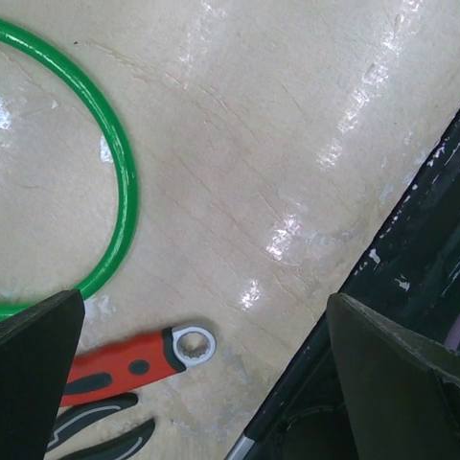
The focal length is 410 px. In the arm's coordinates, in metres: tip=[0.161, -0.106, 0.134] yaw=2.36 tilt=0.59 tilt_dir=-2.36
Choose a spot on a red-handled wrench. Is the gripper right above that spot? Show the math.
Red-handled wrench: at (127, 364)
Spot straight below the gripper: (210, 222)
Error right in the picture ≈ -0.056 m
Error up in the picture ≈ -0.096 m
Picture right, in the arm's axes = (cos(yaw), sin(yaw)) = (cos(2.36), sin(2.36)) = (-0.710, 0.704)
Picture up, in the arm's axes = (-sin(yaw), cos(yaw)) = (-0.704, -0.710)
Move = error right × picture right + error up × picture up = -0.056 × (-0.710, 0.704) + (-0.096) × (-0.704, -0.710) = (0.107, 0.029) m
New position = tip + move = (0.161, -0.106) + (0.107, 0.029) = (0.268, -0.077) m
Length of the move = √(0.107² + 0.029²) = 0.111 m
Lined up (within 0.02 m)? 0.111 ≥ 0.02, so no
